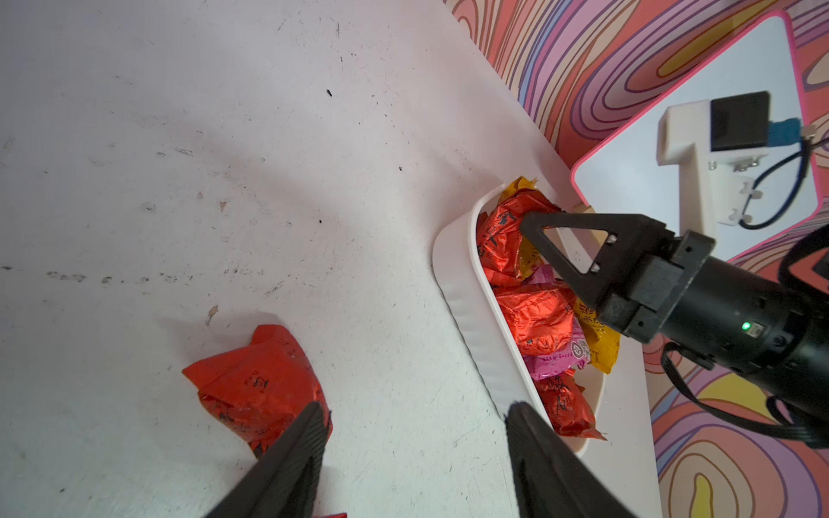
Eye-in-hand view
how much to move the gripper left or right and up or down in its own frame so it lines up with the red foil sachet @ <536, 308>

4.4 inches right; 2.9 inches down

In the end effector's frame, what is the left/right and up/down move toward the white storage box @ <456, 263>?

1.4 inches right; 1.4 inches down

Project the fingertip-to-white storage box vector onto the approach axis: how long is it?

6.6 inches

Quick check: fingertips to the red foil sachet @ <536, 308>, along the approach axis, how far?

6.1 inches

